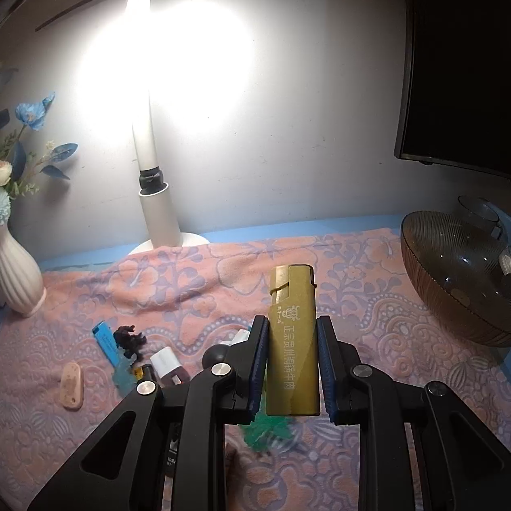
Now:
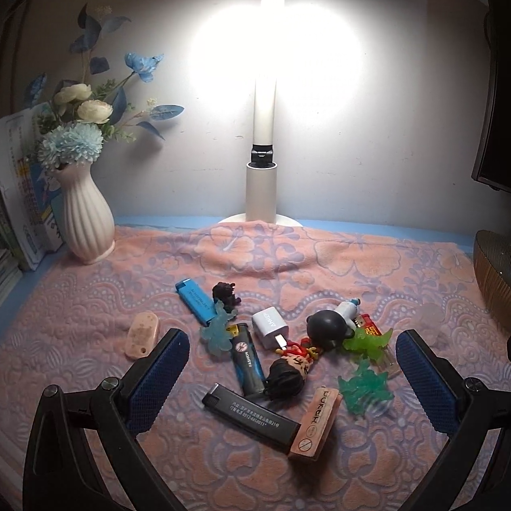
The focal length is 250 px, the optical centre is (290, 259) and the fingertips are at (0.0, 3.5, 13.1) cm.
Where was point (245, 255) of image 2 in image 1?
[149, 288]
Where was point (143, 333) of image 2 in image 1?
[70, 383]
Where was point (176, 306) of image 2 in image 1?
[95, 351]
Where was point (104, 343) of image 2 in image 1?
[47, 396]
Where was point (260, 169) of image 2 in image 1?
[150, 195]
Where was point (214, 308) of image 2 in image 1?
[118, 354]
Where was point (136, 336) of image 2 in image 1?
[66, 387]
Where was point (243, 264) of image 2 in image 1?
[147, 299]
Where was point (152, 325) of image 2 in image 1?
[76, 375]
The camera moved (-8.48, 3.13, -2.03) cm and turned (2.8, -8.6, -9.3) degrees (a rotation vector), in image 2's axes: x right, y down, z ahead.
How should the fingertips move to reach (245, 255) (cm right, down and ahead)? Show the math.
In image 1: (149, 288)
Lens distortion: too large to triangulate
Estimated depth ≈ 32.7 cm
Right of the camera = (x − centre x) × depth / focal length = (245 − 290) × 32.7 / 250 = -5.9 cm
Down from the camera = (y − centre y) × depth / focal length = (255 − 259) × 32.7 / 250 = -0.5 cm
Offset = (right, down, depth) − fingertips = (-5.9, -0.5, 32.7) − (0.0, 3.5, 13.1) = (-5.9, -4.0, 19.6) cm
Would closing now pinch that exact spot? no
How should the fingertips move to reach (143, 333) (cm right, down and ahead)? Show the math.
In image 1: (70, 383)
Lens distortion: too large to triangulate
Estimated depth ≈ 21.7 cm
Right of the camera ≈ -15.2 cm
Down from the camera ≈ 7.6 cm
Offset = (right, down, depth) − fingertips = (-15.2, 7.6, 21.7) − (0.0, 3.5, 13.1) = (-15.2, 4.1, 8.6) cm
Would closing now pinch that exact spot? no
